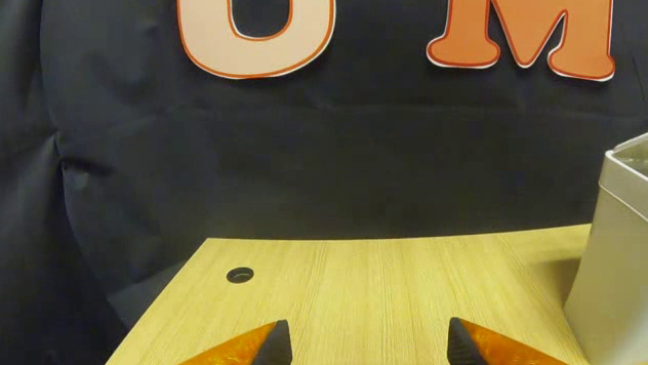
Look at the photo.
[request] Distance between the point at (356, 270) and the wooden desktop at pixel (369, 291) please
[reply] 6.5 centimeters
[request] Distance between the point at (468, 245) and the point at (394, 195) please
[reply] 18.9 centimeters
[request] Distance between the point at (304, 147) and the point at (502, 133) please
[reply] 33.6 centimeters
[request] Distance between the point at (629, 214) and the point at (174, 356) please
[reply] 62.0 centimeters
